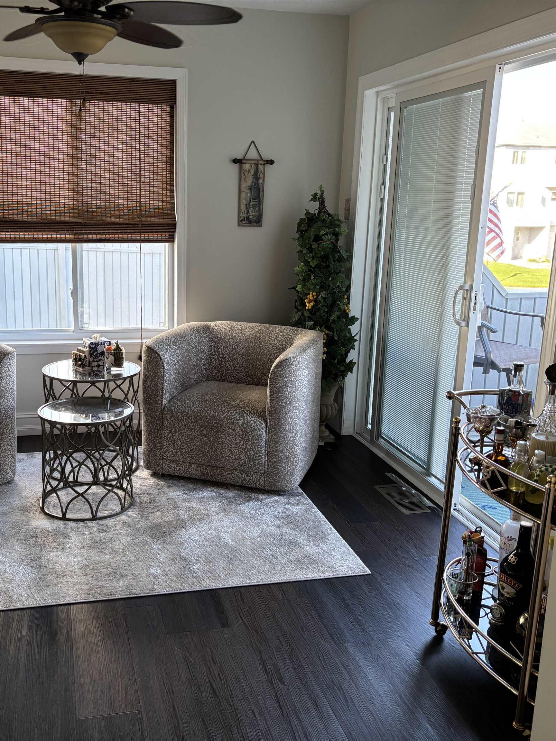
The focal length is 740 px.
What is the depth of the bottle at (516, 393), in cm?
234.1
